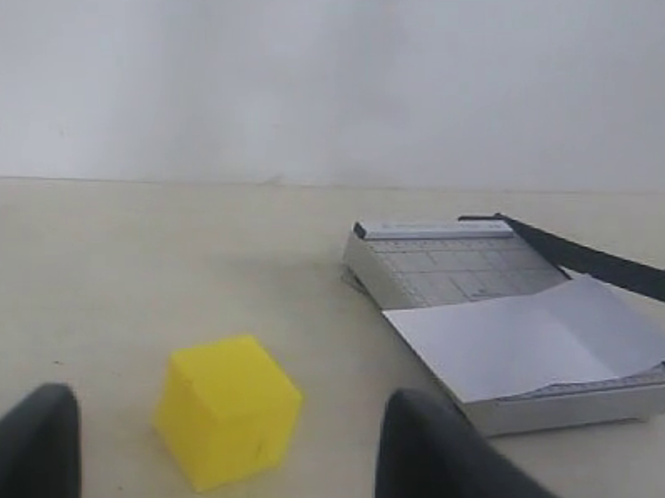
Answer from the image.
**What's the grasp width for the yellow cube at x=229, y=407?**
Approx. 9.0 cm.

